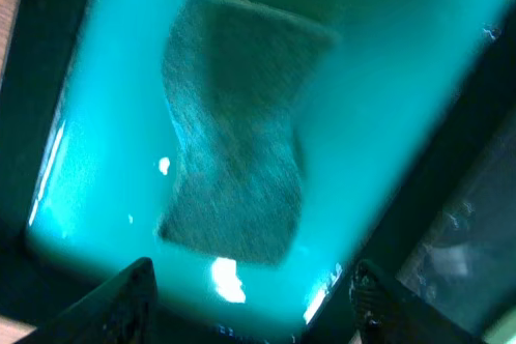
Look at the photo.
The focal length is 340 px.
Along the tool axis, the sponge seen at 246,49 sits beyond the tool tip by seven centimetres.
Lining the jaws up with the sponge seen at 246,49 requires a translation of zero centimetres left and five centimetres up.
